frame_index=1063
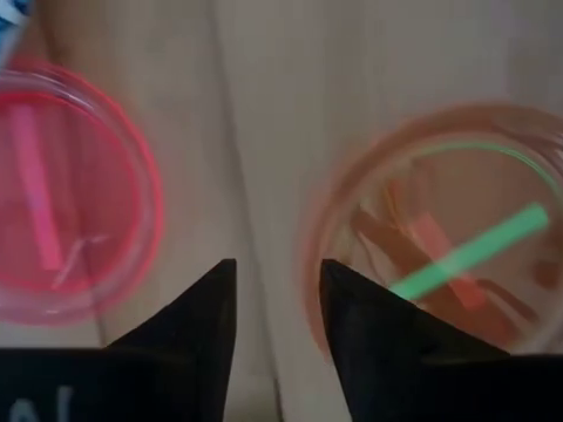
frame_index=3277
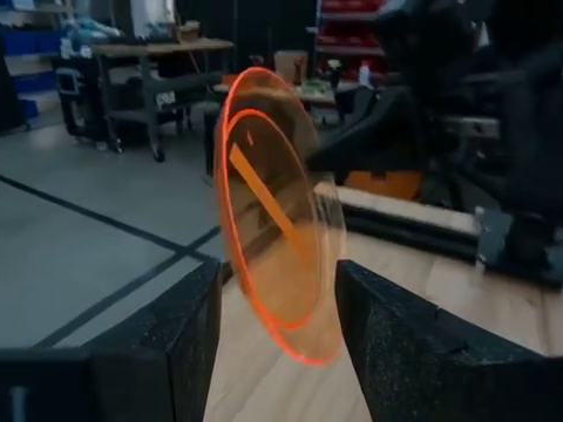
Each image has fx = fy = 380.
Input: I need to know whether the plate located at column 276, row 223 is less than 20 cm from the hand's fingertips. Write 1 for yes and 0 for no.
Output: 1
